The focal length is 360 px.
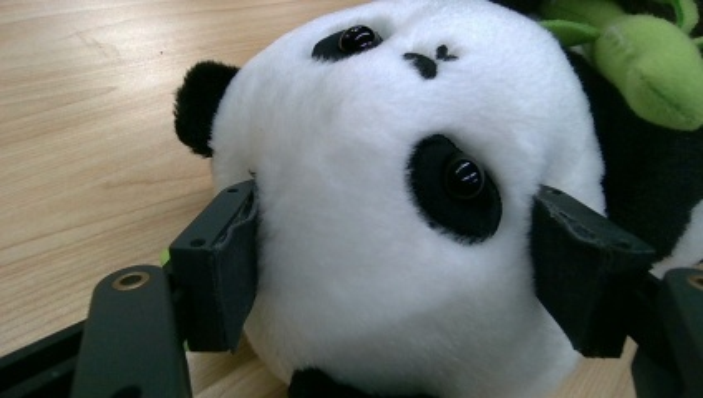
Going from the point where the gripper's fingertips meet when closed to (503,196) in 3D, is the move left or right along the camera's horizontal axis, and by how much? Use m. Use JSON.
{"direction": "right", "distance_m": 0.025}

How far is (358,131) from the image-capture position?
3.60 inches

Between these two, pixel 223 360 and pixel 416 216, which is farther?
pixel 223 360

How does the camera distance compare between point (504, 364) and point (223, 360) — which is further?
point (223, 360)

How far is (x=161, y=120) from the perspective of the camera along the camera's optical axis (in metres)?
0.177

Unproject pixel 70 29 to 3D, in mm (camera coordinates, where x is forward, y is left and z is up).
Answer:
(196, 154, 93)

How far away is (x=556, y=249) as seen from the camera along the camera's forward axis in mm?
76

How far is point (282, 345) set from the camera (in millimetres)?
90

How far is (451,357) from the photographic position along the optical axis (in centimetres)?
8.0

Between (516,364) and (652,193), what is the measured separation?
72 millimetres

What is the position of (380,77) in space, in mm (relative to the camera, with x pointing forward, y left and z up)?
(85, -7, 29)

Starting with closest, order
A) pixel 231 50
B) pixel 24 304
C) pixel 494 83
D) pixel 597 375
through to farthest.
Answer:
1. pixel 494 83
2. pixel 24 304
3. pixel 597 375
4. pixel 231 50

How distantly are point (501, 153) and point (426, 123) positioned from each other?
1.9 centimetres

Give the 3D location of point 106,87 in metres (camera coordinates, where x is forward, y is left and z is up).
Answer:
(0.180, 0.123, 0.056)

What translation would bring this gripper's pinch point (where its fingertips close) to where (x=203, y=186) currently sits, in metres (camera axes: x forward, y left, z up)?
(0.049, 0.077, 0.012)

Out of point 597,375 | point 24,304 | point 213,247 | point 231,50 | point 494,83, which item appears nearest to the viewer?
point 213,247

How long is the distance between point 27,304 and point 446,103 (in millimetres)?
147

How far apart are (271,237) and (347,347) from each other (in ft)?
0.104

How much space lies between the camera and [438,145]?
81mm

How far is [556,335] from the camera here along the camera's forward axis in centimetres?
8.8

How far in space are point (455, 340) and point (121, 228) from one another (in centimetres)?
13.2

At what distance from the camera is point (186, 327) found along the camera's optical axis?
0.235 ft

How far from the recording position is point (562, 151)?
89 mm

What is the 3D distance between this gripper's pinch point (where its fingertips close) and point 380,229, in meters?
0.034

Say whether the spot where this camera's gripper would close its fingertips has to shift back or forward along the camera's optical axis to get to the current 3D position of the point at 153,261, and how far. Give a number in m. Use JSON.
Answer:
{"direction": "forward", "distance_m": 0.025}

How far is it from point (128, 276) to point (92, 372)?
23mm

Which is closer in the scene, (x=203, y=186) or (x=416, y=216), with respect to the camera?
(x=416, y=216)
